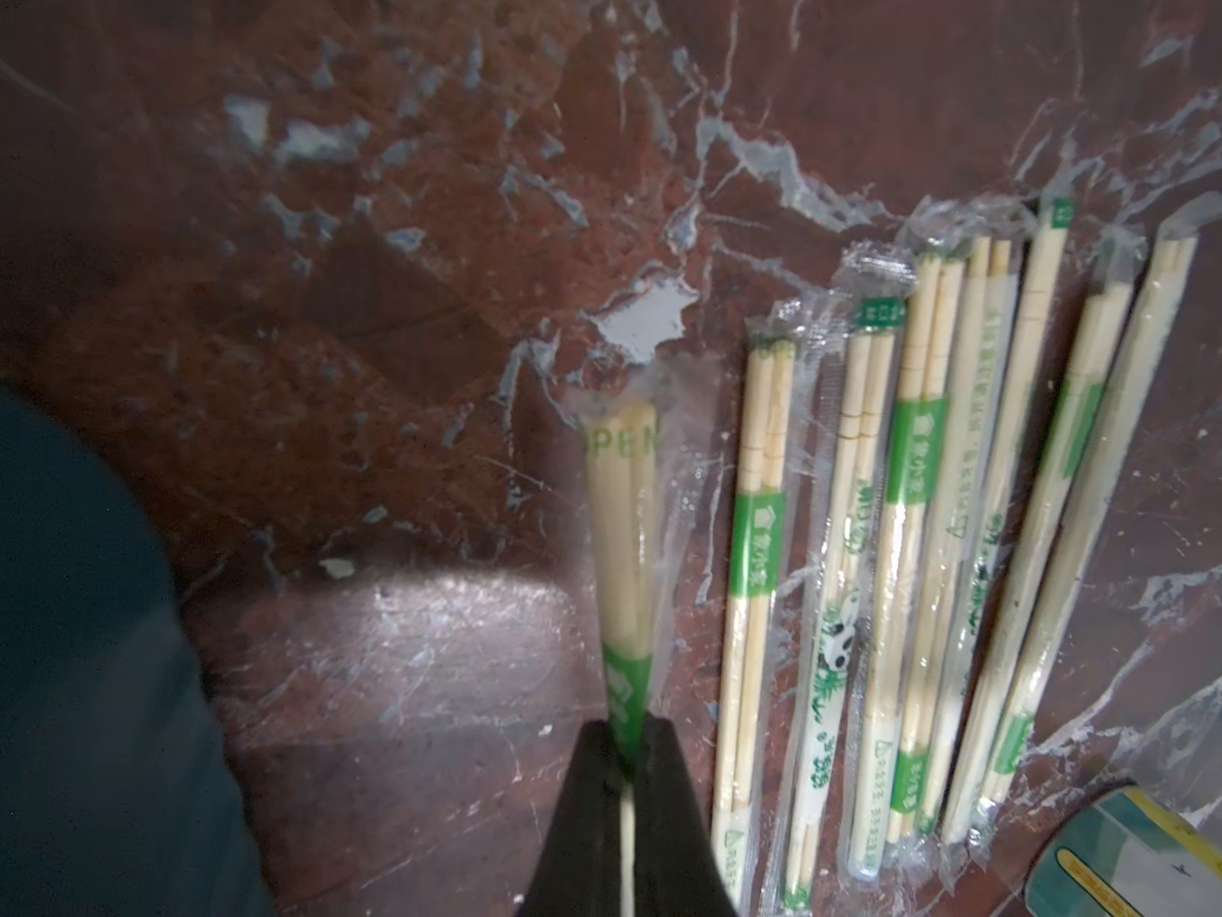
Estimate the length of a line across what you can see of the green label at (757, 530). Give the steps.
Physical size ≈ 2.6 cm
Endpoints: (753, 595), (760, 493)
Apparent size = √((760 − 753)² + (595 − 493)²) = 102 px
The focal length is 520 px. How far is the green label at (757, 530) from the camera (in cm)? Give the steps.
Distance from the camera = focal length × physical size ÷ apparent size = 520 × 2.6 ÷ 102 = 13.3 cm
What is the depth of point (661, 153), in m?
0.096
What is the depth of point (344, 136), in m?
0.082
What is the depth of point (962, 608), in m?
0.157
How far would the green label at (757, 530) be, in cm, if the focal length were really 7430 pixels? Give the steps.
Distance from the camera = focal length × physical size ÷ apparent size = 7430 × 2.6 ÷ 102 = 189.4 cm
